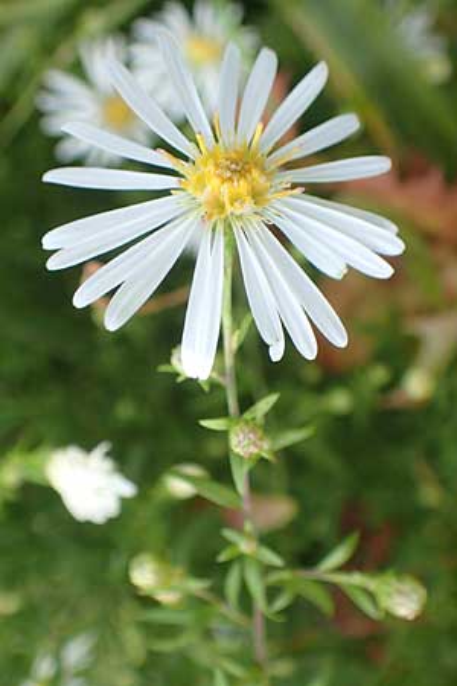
How far off is the yellow disc floret at column 229, row 180 from whoever took this picture in millimetres?
117 mm
Give the depth of the unopened bud at column 156, row 578 relative to the camera. (Unit: millimetres)
131 mm
Is it the white aster flower at column 226, row 209 or pixel column 157, row 461 that's closer to the camera?
The white aster flower at column 226, row 209
How much more distant from the viewpoint is pixel column 153, row 512 than pixel column 253, row 200 in millimetres?
39 mm
So is the white ray petal at column 204, row 308 further from the camera than 60 mm, would you say? Yes or no?
Yes
